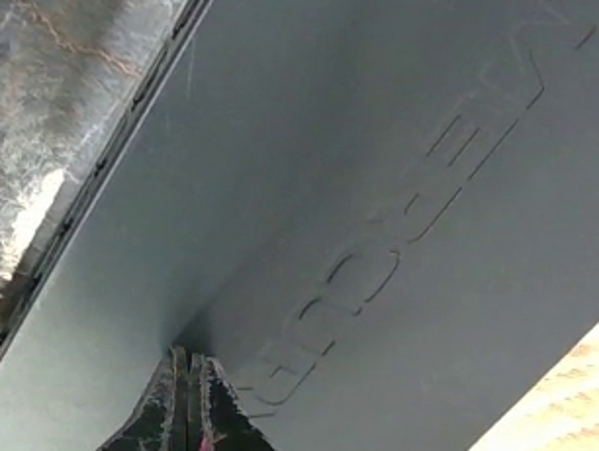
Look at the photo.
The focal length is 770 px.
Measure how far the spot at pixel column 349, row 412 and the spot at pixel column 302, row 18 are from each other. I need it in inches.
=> 3
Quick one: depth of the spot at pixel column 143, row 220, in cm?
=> 13
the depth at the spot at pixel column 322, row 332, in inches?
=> 6
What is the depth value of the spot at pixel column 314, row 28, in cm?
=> 12
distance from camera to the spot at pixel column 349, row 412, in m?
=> 0.16
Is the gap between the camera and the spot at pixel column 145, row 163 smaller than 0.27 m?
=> Yep.
